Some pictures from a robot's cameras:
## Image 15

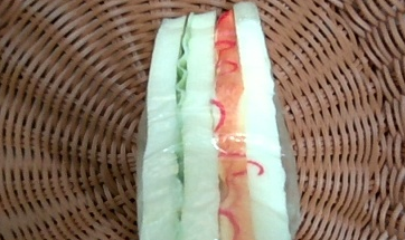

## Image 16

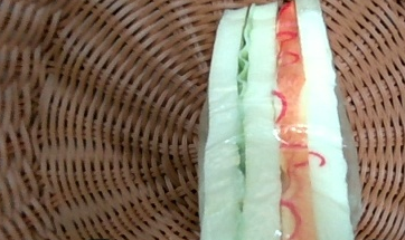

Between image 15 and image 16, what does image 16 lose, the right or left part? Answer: right
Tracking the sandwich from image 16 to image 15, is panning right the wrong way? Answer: yes
